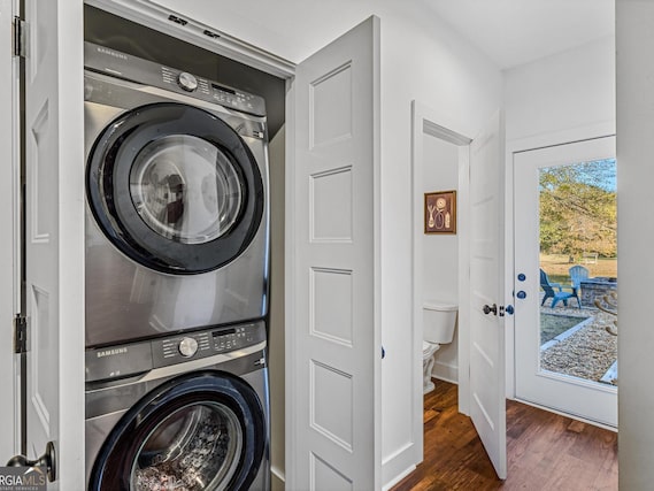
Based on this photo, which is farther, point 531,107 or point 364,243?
point 531,107

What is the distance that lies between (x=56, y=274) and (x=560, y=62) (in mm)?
3416

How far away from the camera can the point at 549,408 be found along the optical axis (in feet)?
9.07

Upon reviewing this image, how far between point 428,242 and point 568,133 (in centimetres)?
143

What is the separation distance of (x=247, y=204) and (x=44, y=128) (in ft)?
2.41

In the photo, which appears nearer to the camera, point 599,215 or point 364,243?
point 364,243

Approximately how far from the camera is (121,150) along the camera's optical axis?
115 cm

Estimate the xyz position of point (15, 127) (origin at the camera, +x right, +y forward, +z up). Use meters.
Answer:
(-0.88, 1.04, 0.33)

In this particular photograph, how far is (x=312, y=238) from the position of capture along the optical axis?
4.74 feet

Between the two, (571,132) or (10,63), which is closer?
(10,63)

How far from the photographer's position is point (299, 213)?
150 centimetres

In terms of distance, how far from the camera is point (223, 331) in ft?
4.59

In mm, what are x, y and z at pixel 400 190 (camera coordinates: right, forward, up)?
(425, 2017, 317)

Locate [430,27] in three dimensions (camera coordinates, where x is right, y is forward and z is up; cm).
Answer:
(66, 223, 139)

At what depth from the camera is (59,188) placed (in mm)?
647

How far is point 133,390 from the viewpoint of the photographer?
3.81 ft

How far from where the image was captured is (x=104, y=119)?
1129mm

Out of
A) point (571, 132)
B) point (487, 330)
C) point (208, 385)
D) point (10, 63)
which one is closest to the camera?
point (10, 63)

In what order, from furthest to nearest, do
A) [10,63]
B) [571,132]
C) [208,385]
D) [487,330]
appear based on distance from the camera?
[571,132] > [487,330] > [208,385] > [10,63]

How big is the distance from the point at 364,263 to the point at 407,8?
1734 mm

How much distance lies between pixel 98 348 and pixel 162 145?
27.2 inches

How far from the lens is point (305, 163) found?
146cm

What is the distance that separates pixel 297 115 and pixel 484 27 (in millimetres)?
1804
